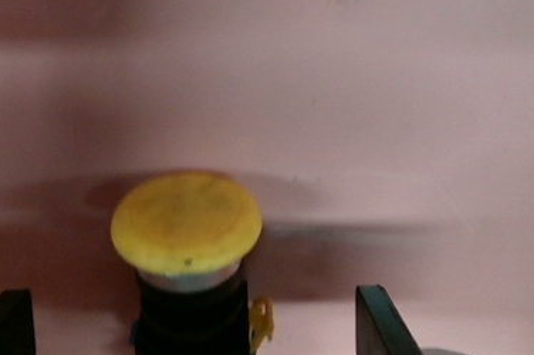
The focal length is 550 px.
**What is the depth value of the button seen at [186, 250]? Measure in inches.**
Around 5.2 inches.

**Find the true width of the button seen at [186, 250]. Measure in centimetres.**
Around 3.9 centimetres.

